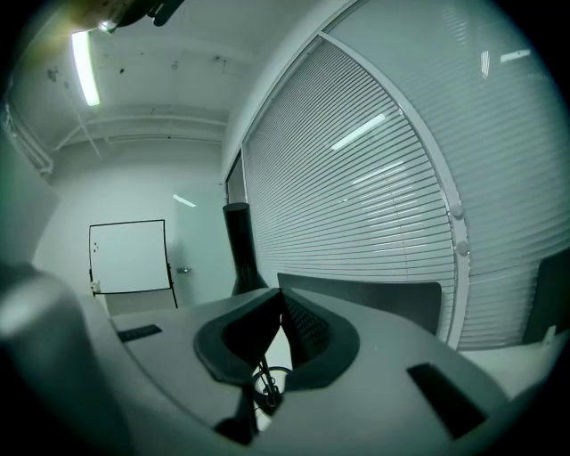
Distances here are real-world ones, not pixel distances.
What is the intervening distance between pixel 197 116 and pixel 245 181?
1.77 metres

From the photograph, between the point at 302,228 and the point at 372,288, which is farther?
the point at 302,228

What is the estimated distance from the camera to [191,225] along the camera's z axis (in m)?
1.73

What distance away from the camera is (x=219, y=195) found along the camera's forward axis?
6.553ft

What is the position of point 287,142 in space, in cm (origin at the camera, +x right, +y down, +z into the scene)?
(1.0, -49.7, 73.2)

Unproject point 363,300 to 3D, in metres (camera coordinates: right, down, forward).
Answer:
(0.273, 0.262, 0.396)

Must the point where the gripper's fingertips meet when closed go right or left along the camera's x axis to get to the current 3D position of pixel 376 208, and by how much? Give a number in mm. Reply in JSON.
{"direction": "right", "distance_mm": 306}

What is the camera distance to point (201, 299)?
5.298ft

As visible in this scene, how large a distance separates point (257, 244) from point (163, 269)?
132.1cm

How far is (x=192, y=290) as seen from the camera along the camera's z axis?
1.58 meters

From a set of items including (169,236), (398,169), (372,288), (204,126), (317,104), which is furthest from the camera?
(204,126)

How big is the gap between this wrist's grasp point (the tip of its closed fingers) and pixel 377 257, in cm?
42.9

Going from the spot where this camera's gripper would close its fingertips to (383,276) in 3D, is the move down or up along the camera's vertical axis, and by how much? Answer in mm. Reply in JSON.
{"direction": "down", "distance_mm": 115}

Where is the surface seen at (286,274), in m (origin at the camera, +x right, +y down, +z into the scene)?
(0.005, 0.289, 0.764)

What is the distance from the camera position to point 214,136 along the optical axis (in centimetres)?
204.0

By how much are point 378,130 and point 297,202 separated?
477mm

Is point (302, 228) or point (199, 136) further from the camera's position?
point (199, 136)

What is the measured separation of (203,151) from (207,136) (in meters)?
0.33

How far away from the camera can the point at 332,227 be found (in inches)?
21.13

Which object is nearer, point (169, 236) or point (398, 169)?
point (398, 169)

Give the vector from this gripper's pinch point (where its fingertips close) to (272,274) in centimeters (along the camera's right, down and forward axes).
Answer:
(-9.2, 30.9, 85.0)

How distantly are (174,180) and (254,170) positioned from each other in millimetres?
1601

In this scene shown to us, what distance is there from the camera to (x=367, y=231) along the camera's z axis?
16.56 inches

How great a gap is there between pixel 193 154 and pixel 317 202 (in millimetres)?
2436

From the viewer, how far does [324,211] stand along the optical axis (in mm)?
564

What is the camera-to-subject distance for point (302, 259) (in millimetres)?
689

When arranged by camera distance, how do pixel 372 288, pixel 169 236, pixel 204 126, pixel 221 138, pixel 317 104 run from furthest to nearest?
pixel 221 138 > pixel 204 126 > pixel 169 236 > pixel 317 104 > pixel 372 288
